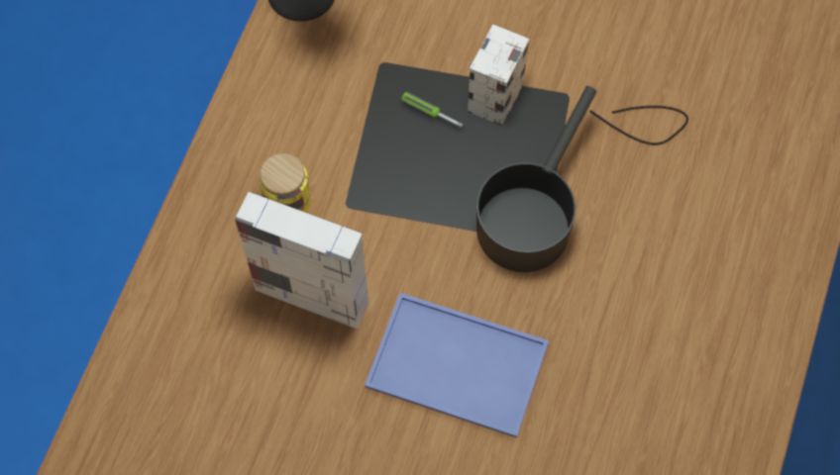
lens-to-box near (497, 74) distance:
8.3 ft
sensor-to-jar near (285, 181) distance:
8.1 ft
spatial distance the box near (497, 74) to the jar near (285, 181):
1.3 ft
